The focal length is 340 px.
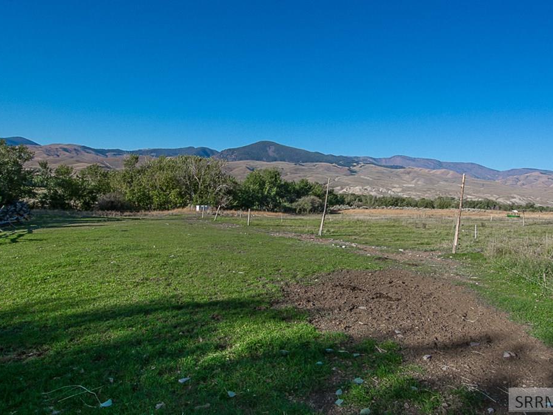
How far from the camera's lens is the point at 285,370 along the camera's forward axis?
5524 millimetres

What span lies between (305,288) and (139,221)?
35.0 metres

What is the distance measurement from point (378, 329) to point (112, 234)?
21.7 m

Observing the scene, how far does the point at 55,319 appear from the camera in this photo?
25.5 ft

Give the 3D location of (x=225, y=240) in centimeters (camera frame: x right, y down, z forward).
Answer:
(-341, 223, 2296)

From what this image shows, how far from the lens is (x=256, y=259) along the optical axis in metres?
15.8

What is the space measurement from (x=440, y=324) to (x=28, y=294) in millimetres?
10845

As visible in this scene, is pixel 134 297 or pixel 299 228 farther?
pixel 299 228

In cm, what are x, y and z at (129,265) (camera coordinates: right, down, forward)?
(-584, 229, 1370)

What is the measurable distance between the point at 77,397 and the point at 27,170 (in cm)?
6646

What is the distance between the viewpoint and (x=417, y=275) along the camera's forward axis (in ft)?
44.1

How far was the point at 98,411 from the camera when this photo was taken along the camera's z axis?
4.51m

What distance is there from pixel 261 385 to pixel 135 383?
1888mm

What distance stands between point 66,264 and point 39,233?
14.6m

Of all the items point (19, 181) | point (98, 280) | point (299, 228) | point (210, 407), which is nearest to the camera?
point (210, 407)

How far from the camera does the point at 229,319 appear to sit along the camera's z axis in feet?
25.5

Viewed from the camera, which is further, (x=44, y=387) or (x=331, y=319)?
(x=331, y=319)

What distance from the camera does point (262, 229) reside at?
36.4 meters

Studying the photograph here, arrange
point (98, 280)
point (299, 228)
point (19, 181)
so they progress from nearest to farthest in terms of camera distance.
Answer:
point (98, 280) < point (299, 228) < point (19, 181)

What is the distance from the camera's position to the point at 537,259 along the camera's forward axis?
13.9 meters

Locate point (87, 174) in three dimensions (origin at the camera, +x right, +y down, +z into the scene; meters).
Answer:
(-43.33, -7.45, 79.67)

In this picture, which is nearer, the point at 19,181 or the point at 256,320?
the point at 256,320

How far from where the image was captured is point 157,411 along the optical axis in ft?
14.8
